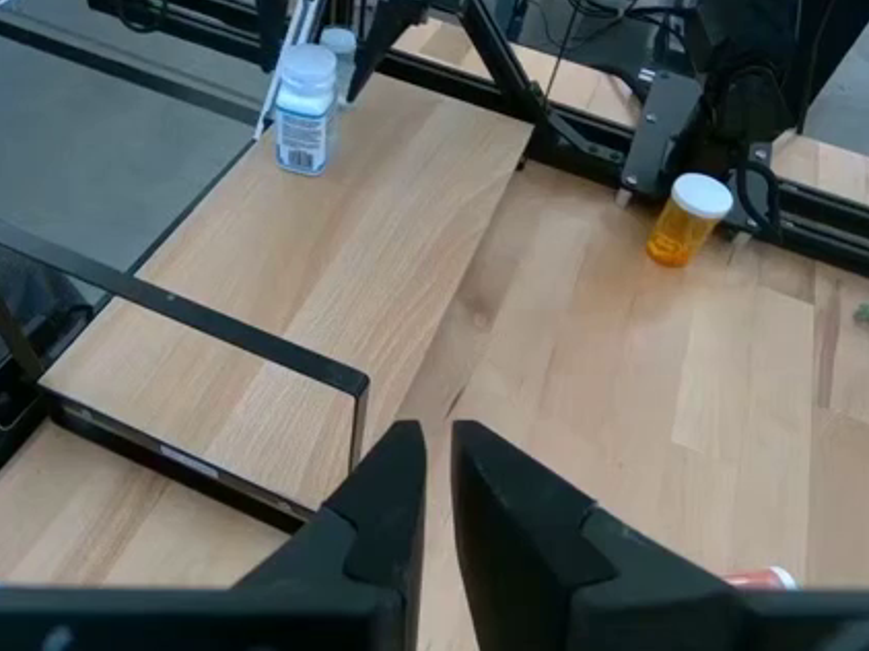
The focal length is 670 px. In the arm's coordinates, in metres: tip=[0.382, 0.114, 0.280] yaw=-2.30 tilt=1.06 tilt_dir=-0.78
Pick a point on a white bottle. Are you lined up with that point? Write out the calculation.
White bottle: at (307, 62)
Spot straight below the gripper: below the picture
Gap right in the picture ≈ -0.048 m
Gap up in the picture ≈ 0.396 m
Picture right, in the arm's axes = (cos(yaw), sin(yaw)) = (cos(-2.30), sin(-2.30)) = (-0.666, -0.746)
Picture up, in the arm's axes = (-sin(yaw), cos(yaw)) = (0.746, -0.666)
Move = gap right × picture right + gap up × picture up = -0.048 × (-0.666, -0.746) + 0.396 × (0.746, -0.666) = (0.327, -0.228) m
Target = tip + move = (0.382, 0.114) + (0.327, -0.228) = (0.709, -0.114) m
Distance to move = √(0.327² + (-0.228)²) = 0.399 m
Lined up (within 0.02 m)? 0.399 ≥ 0.02, so no
